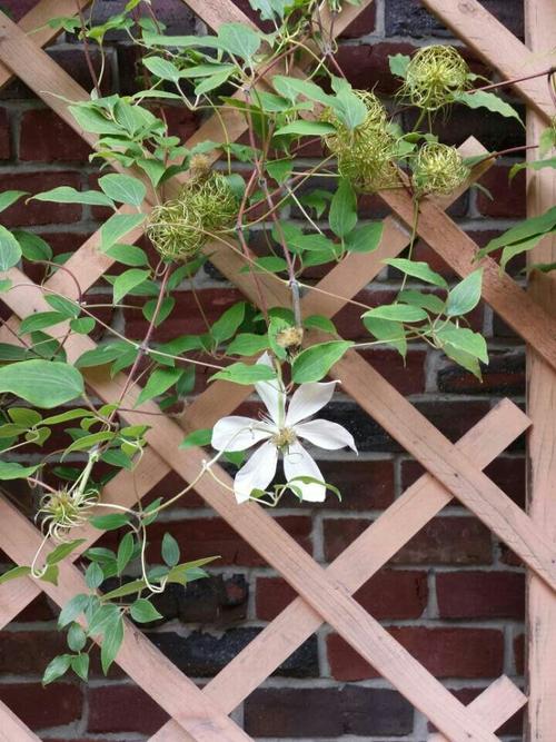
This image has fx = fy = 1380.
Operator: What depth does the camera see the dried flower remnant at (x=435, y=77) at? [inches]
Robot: Approximately 45.9 inches.
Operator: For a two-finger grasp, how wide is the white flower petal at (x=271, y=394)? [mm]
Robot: That'd be about 21 millimeters.
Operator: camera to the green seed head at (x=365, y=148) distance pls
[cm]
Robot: 113.6 centimeters.
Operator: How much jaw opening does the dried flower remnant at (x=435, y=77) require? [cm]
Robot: Something like 5.8 centimeters.
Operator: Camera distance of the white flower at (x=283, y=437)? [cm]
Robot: I'd say 112.9 centimeters.
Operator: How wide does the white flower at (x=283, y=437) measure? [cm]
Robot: It measures about 11.6 centimeters.
